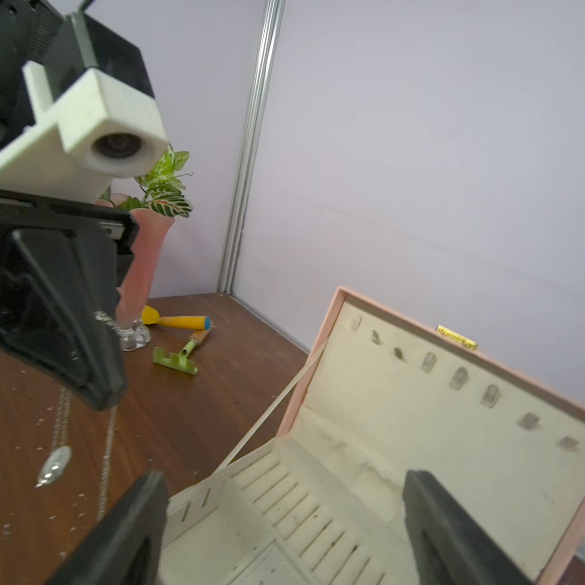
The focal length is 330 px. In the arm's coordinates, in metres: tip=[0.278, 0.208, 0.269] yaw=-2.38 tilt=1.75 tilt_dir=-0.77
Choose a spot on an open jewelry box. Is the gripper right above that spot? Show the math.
Open jewelry box: at (452, 430)
Spot straight below the gripper: below the picture
Gap right in the picture ≈ 0.171 m
Gap up in the picture ≈ 0.162 m
Picture right, in the arm's axes = (cos(yaw), sin(yaw)) = (cos(-2.38), sin(-2.38)) = (-0.724, -0.690)
Picture up, in the arm's axes = (-sin(yaw), cos(yaw)) = (0.690, -0.724)
Move = gap right × picture right + gap up × picture up = 0.171 × (-0.724, -0.690) + 0.162 × (0.690, -0.724) = (-0.012, -0.235) m
New position = tip + move = (0.278, 0.208) + (-0.012, -0.235) = (0.266, -0.027) m
Distance to move = √((-0.012)² + (-0.235)²) = 0.235 m
Lined up (within 0.02 m)? 0.235 ≥ 0.02, so no
